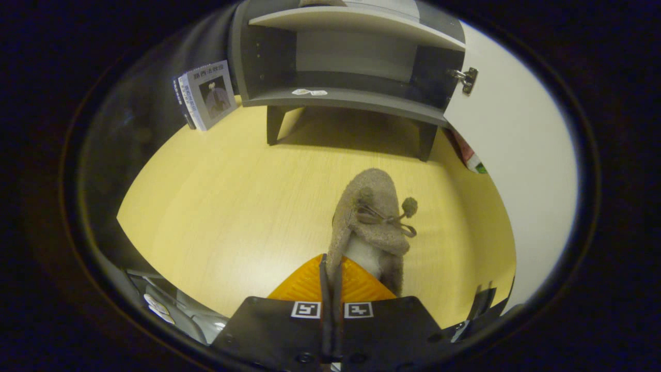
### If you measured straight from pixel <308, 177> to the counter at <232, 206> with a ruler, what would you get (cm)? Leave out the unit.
13.8

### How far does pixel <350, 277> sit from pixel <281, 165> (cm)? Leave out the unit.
24.9

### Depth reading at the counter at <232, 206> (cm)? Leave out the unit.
23.7

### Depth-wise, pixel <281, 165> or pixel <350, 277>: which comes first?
pixel <350, 277>

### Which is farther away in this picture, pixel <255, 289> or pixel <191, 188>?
pixel <191, 188>

